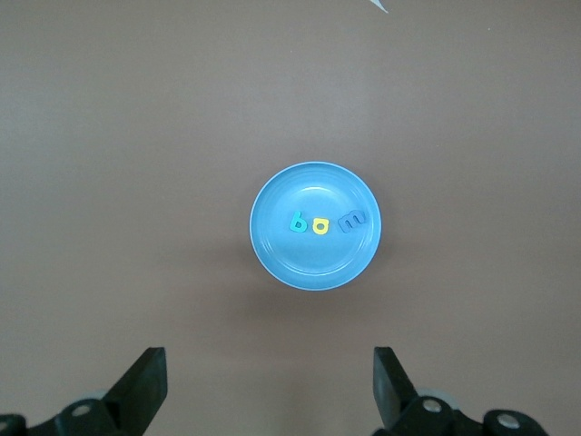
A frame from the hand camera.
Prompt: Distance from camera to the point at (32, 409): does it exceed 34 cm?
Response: Yes.

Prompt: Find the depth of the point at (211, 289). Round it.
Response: 58 cm.

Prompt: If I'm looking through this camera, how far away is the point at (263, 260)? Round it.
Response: 54 cm.

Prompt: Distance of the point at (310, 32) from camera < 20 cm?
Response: No.

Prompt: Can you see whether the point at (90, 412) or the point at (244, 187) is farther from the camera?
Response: The point at (244, 187).

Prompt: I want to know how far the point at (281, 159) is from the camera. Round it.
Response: 54 cm.

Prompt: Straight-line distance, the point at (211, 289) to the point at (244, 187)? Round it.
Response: 18 cm.

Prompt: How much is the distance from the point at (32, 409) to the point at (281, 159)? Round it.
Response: 63 cm.

